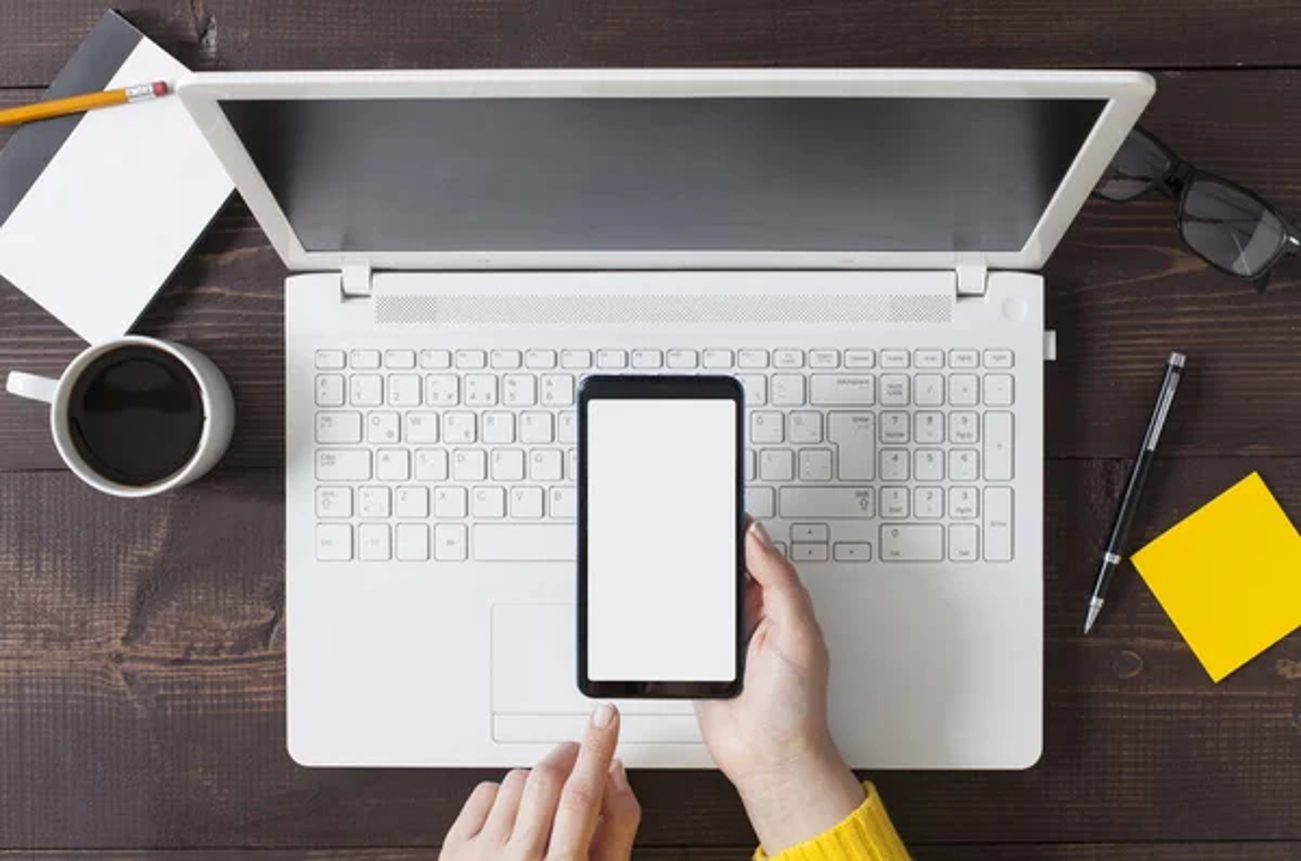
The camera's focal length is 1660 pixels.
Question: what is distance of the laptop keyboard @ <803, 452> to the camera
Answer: Around 820 mm

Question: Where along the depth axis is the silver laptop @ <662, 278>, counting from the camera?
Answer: Around 822 mm

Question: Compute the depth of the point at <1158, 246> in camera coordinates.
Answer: Around 865 mm

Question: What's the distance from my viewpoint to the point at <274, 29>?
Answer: Around 865 mm

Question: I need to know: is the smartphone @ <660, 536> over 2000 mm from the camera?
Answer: No

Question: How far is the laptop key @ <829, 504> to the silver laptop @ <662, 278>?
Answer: Around 139 mm

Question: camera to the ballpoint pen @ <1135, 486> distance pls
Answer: Around 853 mm

